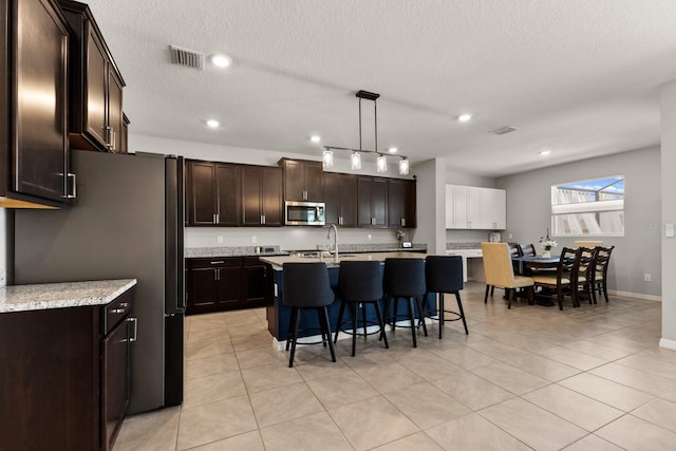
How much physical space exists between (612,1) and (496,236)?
6.50 m

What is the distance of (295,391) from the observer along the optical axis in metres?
2.34

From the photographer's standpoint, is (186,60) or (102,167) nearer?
(102,167)

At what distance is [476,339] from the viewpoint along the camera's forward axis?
342cm

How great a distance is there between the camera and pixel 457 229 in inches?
295

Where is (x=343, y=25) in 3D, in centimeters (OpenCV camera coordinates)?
(4, -142, 223)

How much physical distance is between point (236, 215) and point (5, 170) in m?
3.74

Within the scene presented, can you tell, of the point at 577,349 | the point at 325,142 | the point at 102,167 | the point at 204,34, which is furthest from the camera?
the point at 325,142

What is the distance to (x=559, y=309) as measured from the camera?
4.70m

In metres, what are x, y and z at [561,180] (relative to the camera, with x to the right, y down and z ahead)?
(4.74, -0.96, 6.66)

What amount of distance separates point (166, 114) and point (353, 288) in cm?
311

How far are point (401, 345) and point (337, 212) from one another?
121 inches

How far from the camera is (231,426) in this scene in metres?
1.93

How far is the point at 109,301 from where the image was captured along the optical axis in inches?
59.7

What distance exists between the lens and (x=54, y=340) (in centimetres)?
142

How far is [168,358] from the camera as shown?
2.14 meters

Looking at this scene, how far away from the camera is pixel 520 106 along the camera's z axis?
3.67 m

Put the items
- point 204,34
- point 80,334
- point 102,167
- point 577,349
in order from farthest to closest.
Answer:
point 577,349 > point 204,34 > point 102,167 > point 80,334

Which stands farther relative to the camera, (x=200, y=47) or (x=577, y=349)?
(x=577, y=349)

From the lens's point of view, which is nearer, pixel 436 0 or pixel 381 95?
pixel 436 0

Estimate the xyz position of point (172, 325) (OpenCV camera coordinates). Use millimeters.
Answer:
(-1137, 690, 2156)

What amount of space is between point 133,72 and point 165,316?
2.22m

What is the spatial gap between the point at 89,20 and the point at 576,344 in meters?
4.89
